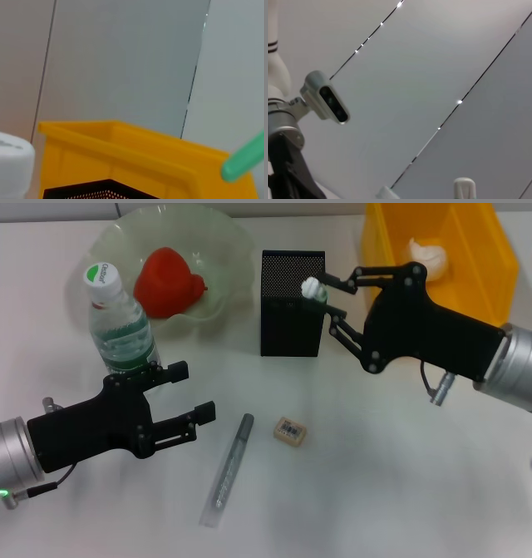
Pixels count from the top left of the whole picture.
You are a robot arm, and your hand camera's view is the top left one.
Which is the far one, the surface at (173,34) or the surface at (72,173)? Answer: the surface at (173,34)
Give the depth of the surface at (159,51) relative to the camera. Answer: 81.5 centimetres
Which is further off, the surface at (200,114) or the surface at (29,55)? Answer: the surface at (200,114)
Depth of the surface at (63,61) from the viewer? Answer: 61.9 centimetres
